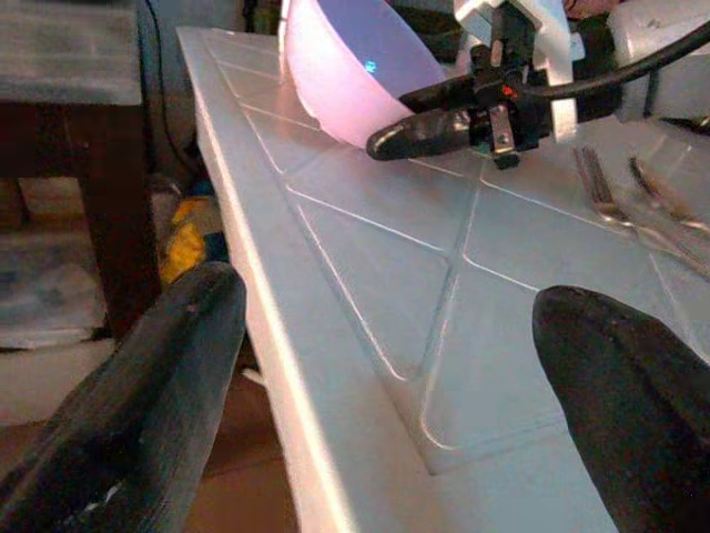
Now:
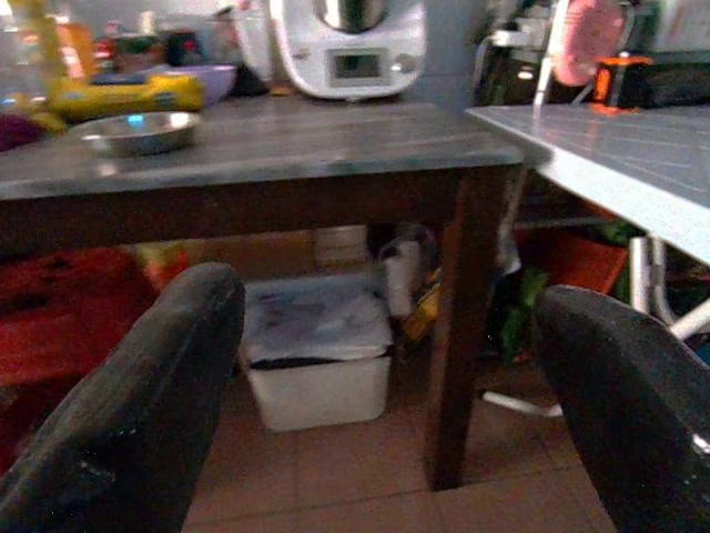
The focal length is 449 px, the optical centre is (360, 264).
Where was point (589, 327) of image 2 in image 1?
on the gripper
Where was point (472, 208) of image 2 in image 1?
[87, 163]
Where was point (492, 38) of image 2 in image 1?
out of view
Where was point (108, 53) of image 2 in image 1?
out of view
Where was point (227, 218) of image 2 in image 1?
out of view
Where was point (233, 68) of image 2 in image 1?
out of view
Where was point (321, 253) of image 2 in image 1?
[34, 205]
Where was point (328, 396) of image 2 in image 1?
[23, 392]
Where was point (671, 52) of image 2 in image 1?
out of view
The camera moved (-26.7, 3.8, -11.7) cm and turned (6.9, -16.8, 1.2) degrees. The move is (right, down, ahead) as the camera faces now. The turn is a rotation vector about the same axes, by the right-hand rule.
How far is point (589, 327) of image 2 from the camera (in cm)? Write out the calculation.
In image 1: it moves with the camera, so can't triangulate
Depth by eye ≈ 8.2 cm
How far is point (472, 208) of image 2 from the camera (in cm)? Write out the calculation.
In image 1: (87, 163)
Lens distortion: small
With the camera's turn undone = (87, 163) rotated by (-6.9, 16.8, -1.2) degrees = (246, 231)
Shift in x = 246 - 472 = -226 px
Pixels from centre = 246 - 360 = -114 px
Depth = (focal length × move right - pixels from centre × move ahead) / shift = (449 × (-26.7) - (-114) × (-11.7)) / (-226) = (-11988.3 - 1333.8) / (-226) = -13322.1 / (-226) = 58.9 cm
